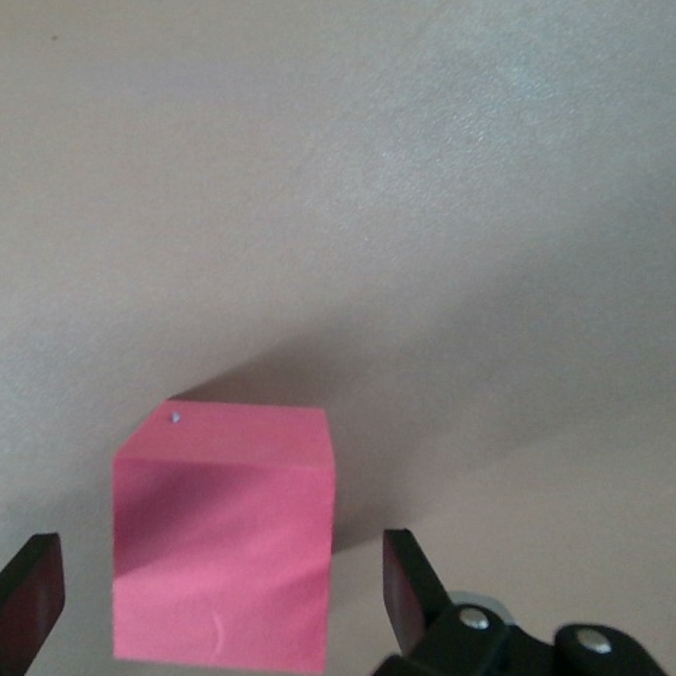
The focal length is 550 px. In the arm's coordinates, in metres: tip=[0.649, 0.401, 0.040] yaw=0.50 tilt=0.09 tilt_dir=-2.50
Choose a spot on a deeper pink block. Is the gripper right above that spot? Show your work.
Deeper pink block: at (224, 486)
Going straight down, the gripper lands at: (225, 538)
Offset right in the image ~ 0.004 m
Offset up in the image ~ 0.025 m
Image right, in the arm's axes = (cos(yaw), sin(yaw)) = (cos(0.50), sin(0.50)) = (0.878, 0.479)
Image up, in the arm's axes = (-sin(yaw), cos(yaw)) = (-0.479, 0.878)
Move = offset right * image right + offset up * image up = 0.004 * (0.878, 0.479) + 0.025 * (-0.479, 0.878) = (-0.008, 0.024) m
New position = tip + move = (0.649, 0.401) + (-0.008, 0.024) = (0.641, 0.425) m
Distance to move = sqrt((-0.008)**2 + 0.024**2) = 0.025 m
Lined up (within 0.02 m)? 0.025 >= 0.02, so no
